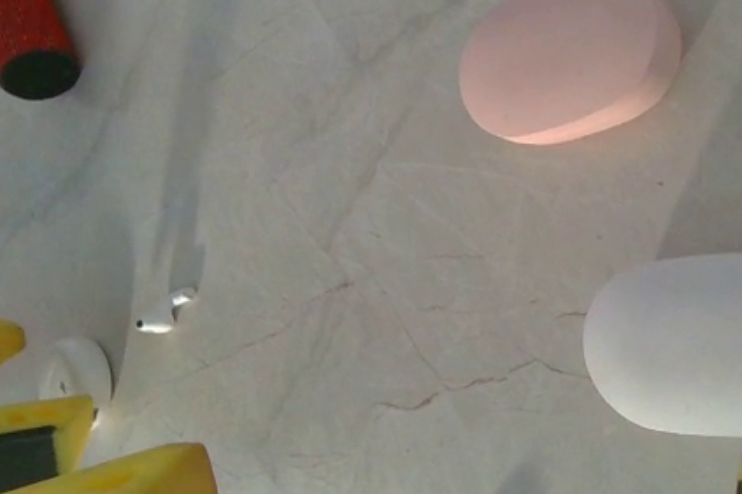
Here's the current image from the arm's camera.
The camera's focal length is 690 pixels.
**Question:** Is the pink oval case seen at (572, 55) found to the left or right of the white oval case seen at (721, 342) in this wrist-cam image?
**Answer:** Left.

**Question:** To land on the pink oval case seen at (572, 55), should the white oval case seen at (721, 342) move up or down on screen?
**Answer:** Up.

